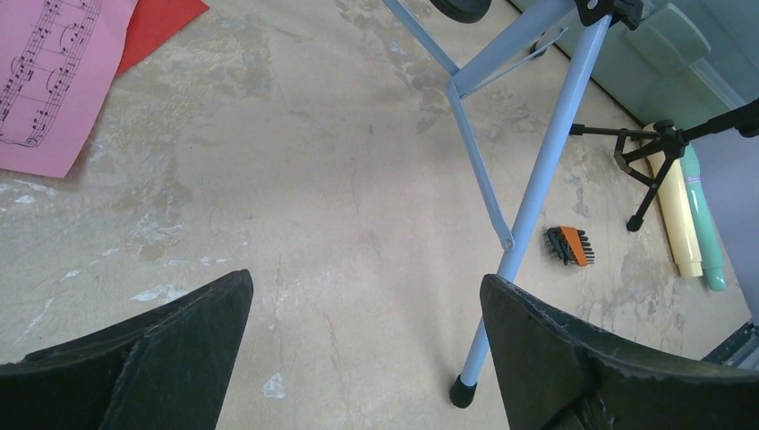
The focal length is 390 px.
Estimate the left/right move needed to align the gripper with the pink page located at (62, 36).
left 21.4cm
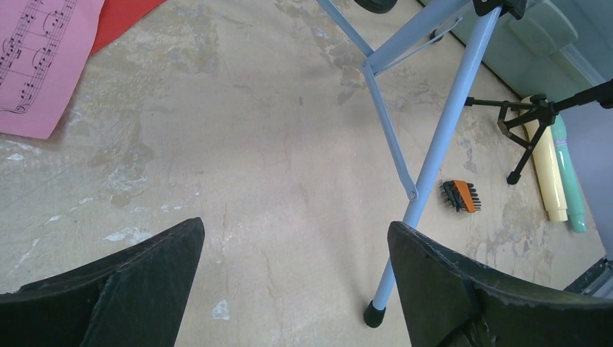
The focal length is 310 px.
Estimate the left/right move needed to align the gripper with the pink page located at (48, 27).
left 20.9cm
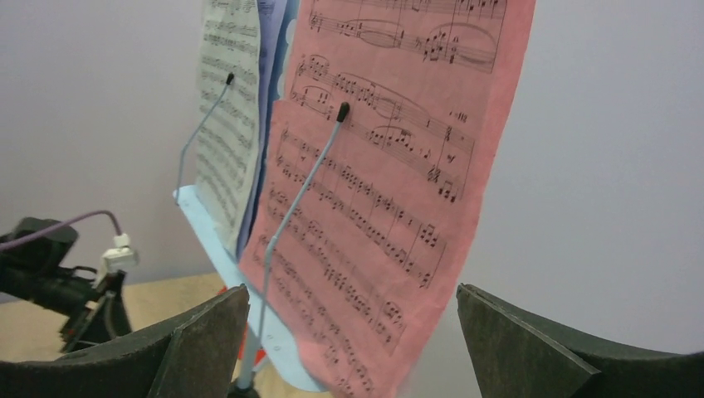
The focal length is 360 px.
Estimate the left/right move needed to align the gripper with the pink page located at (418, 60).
right 3.6cm
